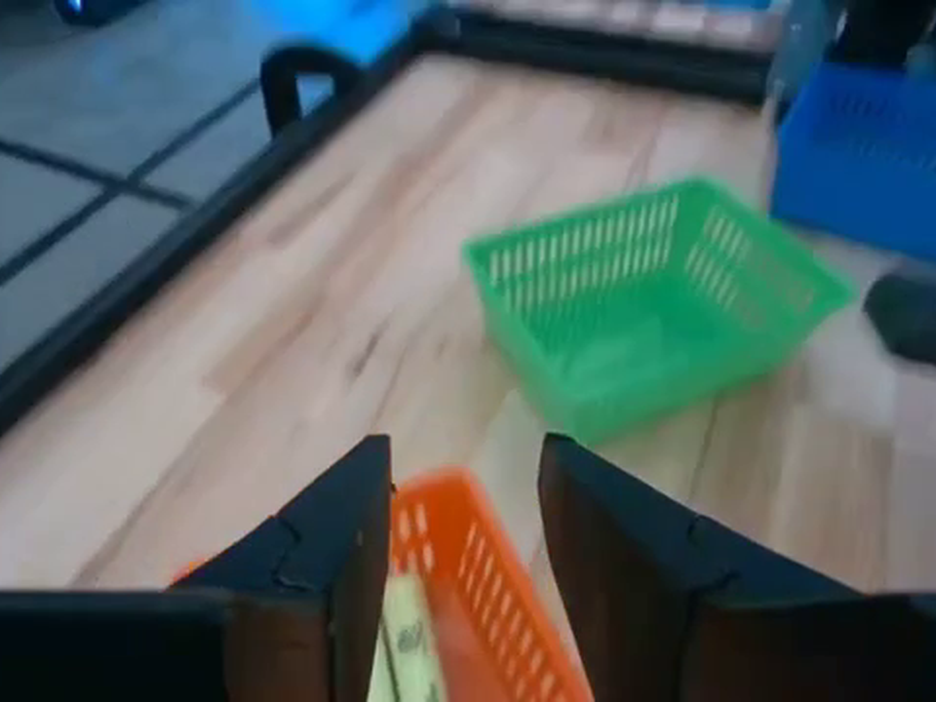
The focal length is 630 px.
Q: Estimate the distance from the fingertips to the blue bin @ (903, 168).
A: Straight-line range from the fingertips to the blue bin @ (903, 168): 36.9 centimeters.
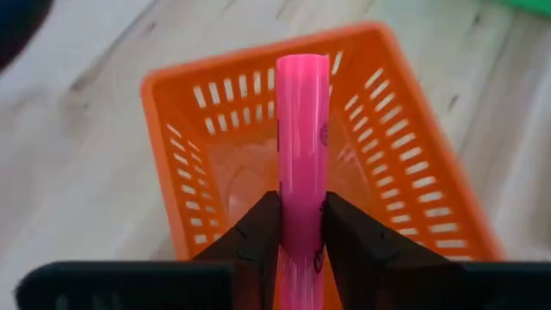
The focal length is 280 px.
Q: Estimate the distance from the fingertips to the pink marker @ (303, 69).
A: Straight-line range from the fingertips to the pink marker @ (303, 69): 5.2 centimeters.
